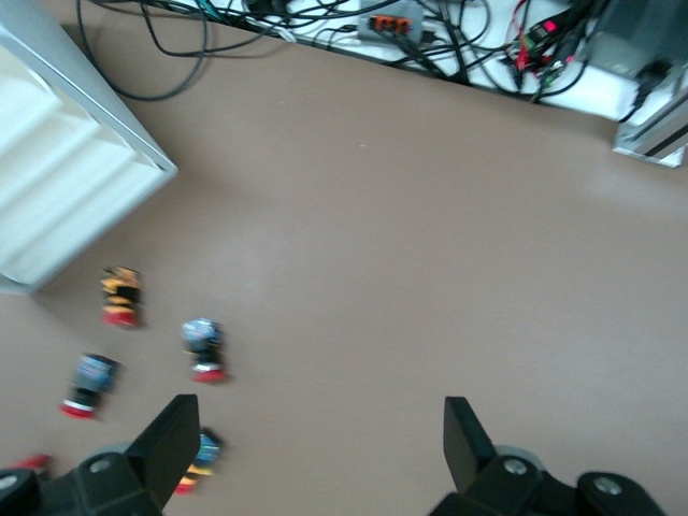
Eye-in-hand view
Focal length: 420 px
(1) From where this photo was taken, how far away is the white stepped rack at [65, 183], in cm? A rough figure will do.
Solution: about 50 cm
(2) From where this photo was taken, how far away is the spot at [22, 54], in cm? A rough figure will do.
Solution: about 36 cm
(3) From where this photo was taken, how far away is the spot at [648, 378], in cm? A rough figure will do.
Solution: about 50 cm
